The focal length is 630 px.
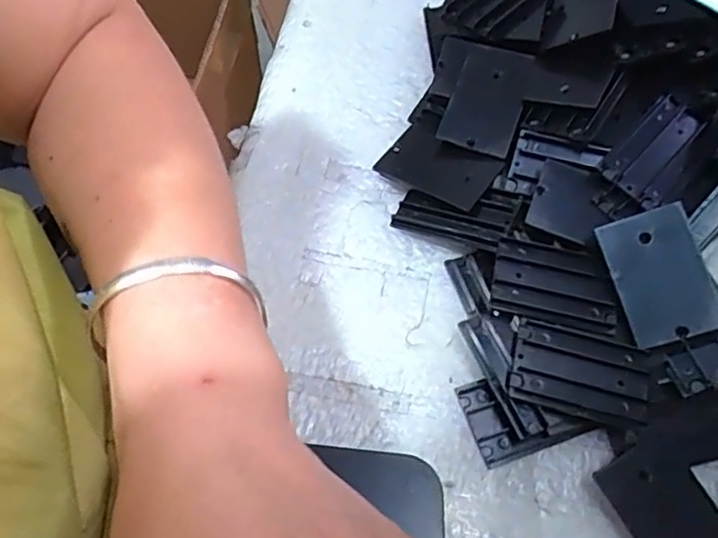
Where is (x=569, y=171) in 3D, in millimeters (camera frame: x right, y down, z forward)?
(100, -46, 299)

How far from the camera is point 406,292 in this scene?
0.30 metres

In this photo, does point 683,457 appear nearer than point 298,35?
Yes

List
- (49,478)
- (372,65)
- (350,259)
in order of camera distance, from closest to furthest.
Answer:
(49,478)
(350,259)
(372,65)

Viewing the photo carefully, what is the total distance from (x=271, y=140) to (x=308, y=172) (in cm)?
2.9

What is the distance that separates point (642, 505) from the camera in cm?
24.9

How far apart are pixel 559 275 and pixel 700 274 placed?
5.6 cm

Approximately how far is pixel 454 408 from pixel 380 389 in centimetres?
3.3

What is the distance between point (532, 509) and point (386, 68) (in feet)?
0.79

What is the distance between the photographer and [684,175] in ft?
0.94

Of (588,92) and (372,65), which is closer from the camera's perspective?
(588,92)

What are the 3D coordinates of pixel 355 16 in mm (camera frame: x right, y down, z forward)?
(-2, -151, 377)

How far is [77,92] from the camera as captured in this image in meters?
0.23

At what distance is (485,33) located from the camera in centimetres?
32.9

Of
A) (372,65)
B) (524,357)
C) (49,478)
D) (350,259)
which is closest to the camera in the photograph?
(49,478)

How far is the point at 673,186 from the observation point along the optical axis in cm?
28.2

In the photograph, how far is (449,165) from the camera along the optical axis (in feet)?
1.03

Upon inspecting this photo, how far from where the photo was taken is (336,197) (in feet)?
1.04

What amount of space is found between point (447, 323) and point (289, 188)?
0.339ft

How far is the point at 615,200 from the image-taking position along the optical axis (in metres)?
0.28

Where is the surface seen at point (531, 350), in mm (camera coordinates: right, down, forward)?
(72, 34, 263)

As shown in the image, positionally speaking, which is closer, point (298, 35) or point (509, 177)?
point (509, 177)

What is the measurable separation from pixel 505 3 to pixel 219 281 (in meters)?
0.24
